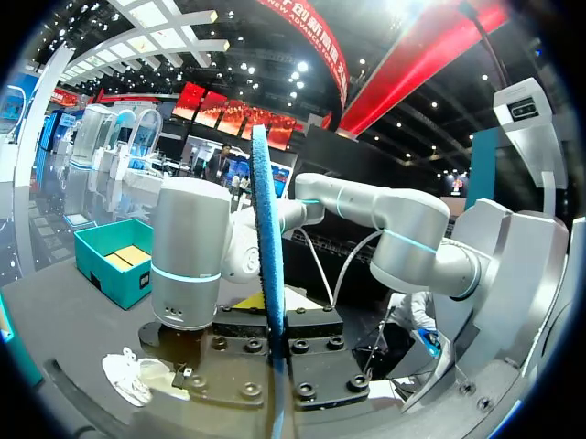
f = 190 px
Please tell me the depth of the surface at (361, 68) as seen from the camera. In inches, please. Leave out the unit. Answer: 145.1
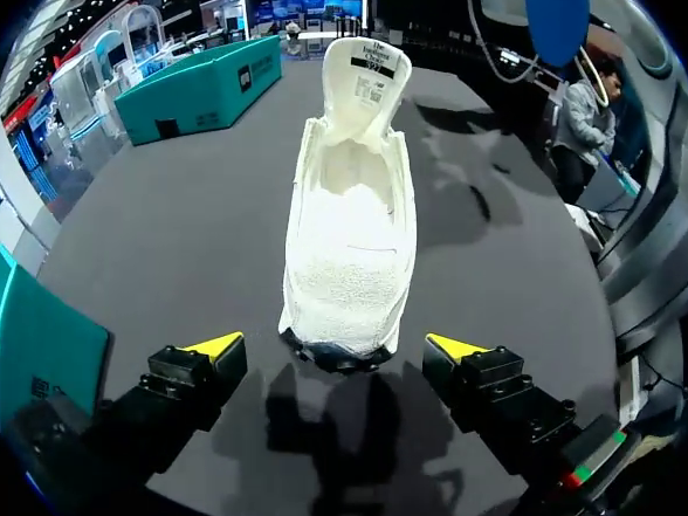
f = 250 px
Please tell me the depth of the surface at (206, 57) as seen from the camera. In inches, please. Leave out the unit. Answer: 19.2
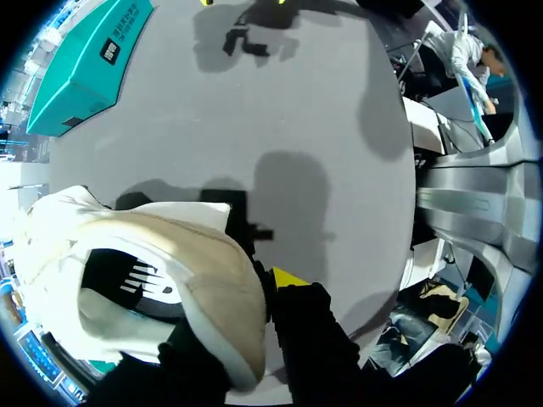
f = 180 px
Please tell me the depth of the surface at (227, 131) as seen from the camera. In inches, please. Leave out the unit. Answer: 10.0
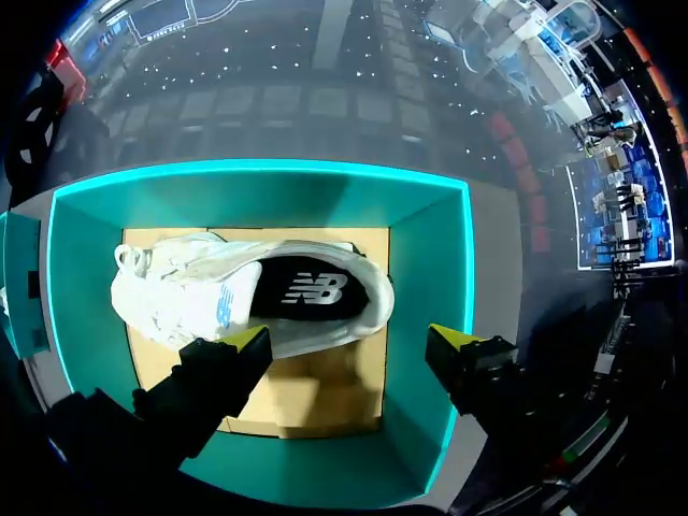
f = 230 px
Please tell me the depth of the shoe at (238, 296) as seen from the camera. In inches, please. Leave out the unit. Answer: 4.7
